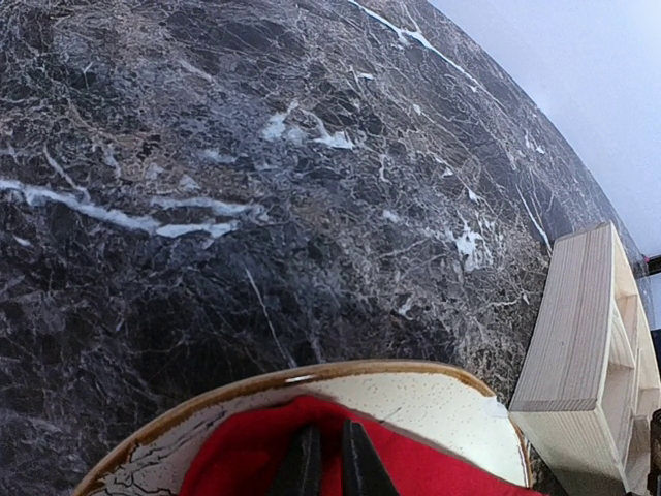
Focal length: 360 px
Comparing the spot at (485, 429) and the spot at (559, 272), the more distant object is the spot at (559, 272).
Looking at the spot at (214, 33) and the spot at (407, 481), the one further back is the spot at (214, 33).
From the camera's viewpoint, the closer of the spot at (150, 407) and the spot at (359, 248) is the spot at (150, 407).
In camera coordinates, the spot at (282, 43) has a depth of 0.15 m.
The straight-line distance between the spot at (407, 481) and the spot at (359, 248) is 0.09 m.
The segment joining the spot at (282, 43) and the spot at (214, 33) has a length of 0.03 m.
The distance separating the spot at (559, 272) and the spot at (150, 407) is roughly 0.26 m.
